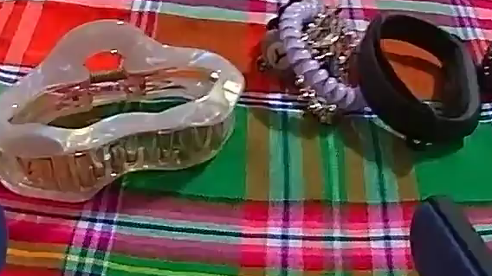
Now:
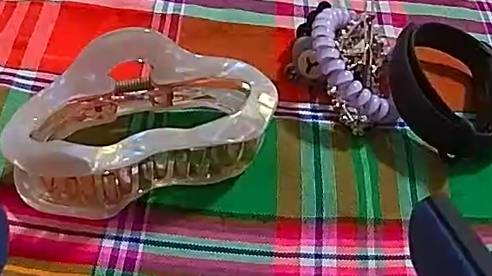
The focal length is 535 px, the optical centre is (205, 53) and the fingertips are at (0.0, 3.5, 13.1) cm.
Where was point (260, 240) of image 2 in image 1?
[228, 222]
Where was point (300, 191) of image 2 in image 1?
[268, 175]
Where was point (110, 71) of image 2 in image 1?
[85, 61]
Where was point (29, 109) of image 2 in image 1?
[8, 96]
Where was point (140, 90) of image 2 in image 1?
[115, 81]
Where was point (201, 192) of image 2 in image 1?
[172, 176]
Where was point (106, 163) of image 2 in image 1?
[78, 143]
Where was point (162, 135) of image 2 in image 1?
[131, 119]
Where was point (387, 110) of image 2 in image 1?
[354, 98]
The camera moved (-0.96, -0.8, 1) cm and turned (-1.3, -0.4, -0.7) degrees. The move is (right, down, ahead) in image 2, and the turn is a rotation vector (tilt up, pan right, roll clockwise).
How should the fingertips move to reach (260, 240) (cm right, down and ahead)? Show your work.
In image 1: (228, 222)
Lens distortion: too large to triangulate
Estimated depth ~ 16.8 cm
Right of the camera ~ 1.8 cm
Down from the camera ~ 6.2 cm
From the fingertips = (right, down, depth) - fingertips = (1.8, 6.2, 16.8) - (0.0, 3.5, 13.1) = (1.8, 2.7, 3.7) cm
Would the fingertips close on that exact spot? no
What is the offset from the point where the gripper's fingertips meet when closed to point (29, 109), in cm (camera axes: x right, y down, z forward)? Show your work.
In image 1: (8, 96)
Lens distortion: noticeable, but triangulation still works here
Corrected for the turn = (8, 96) rotated by (1.3, 0.4, 0.7) degrees = (12, 81)
Shift in y = 81 - 109 = -28 px
Pixels from centre = 81 - 53 = 28 px
Depth = (focal length * move down - pixels from centre * move ahead) / shift = (535 * (-0.8) - 28 * 1) / (-28) = (-428 - 28) / (-28) = -456 / (-28) = 16.3 cm
Right of the camera ~ -5.6 cm
Down from the camera ~ 1.8 cm
From the fingertips = (right, down, depth) - fingertips = (-5.6, 1.8, 16.3) - (0.0, 3.5, 13.1) = (-5.6, -1.7, 3.2) cm
Would the fingertips close on that exact spot? no
